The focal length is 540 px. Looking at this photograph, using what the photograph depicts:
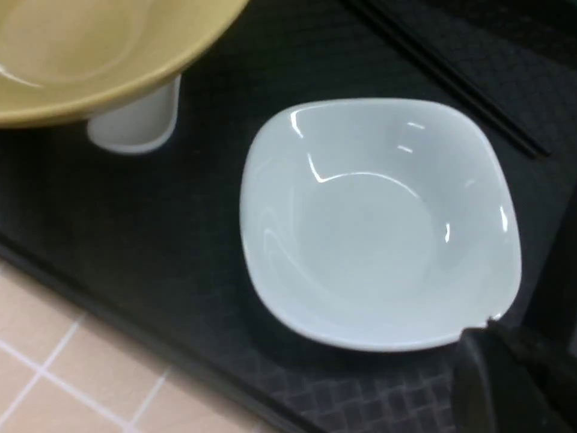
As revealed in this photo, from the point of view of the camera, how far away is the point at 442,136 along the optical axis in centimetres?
27.4

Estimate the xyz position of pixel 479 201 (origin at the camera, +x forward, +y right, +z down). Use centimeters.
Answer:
(26.6, 9.4, -0.7)

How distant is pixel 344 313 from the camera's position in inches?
9.70

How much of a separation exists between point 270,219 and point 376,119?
0.253 ft

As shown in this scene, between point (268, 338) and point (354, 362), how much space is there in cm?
4.1

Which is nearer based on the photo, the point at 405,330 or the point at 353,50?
the point at 405,330

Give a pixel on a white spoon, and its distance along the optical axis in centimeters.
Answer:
(136, 125), 28.8 centimeters

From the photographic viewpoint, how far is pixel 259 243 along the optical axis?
25.2cm

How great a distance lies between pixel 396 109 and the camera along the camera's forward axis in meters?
0.28

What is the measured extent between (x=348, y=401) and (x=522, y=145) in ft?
0.57

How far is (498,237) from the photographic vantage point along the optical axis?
25.7 cm

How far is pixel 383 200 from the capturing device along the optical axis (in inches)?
11.21

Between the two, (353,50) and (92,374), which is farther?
(353,50)

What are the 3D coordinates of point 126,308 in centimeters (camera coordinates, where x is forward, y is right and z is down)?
(24.8, -7.3, 4.2)

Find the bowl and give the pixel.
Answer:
[53, 54]

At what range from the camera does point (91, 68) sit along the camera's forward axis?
289 millimetres

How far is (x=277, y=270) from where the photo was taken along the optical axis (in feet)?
0.82

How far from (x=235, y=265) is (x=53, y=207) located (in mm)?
94
